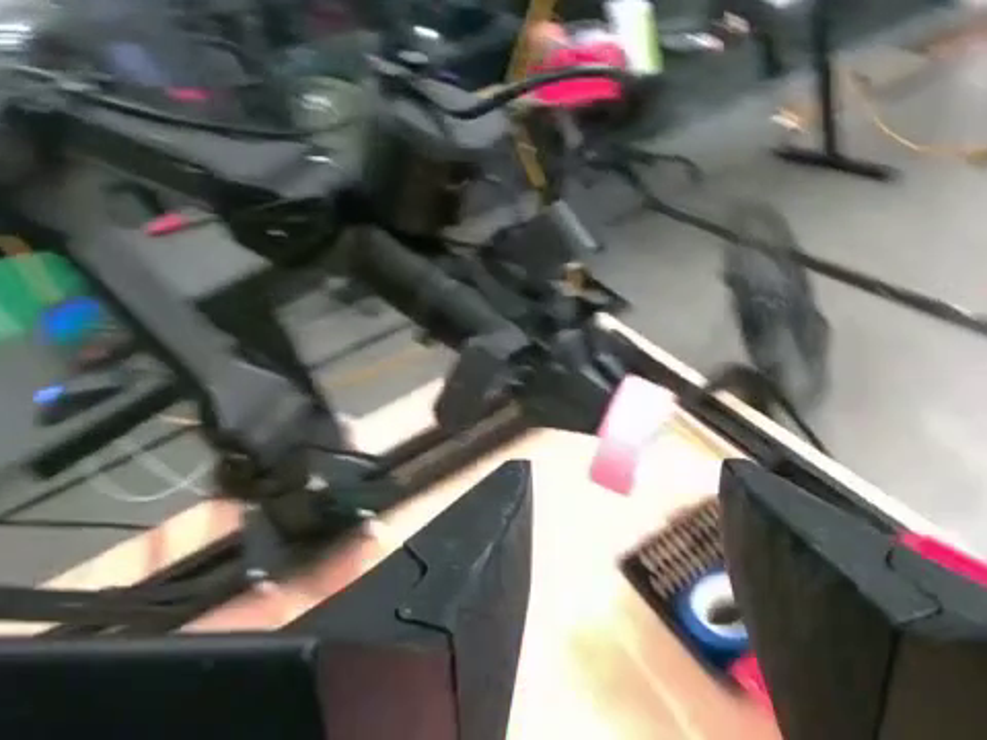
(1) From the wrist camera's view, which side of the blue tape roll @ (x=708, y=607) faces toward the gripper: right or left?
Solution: Left.
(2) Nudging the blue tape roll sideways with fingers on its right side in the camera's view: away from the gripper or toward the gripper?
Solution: Toward the gripper.
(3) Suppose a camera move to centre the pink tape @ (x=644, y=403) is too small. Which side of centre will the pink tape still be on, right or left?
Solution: Right.
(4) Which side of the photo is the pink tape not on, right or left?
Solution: Left.
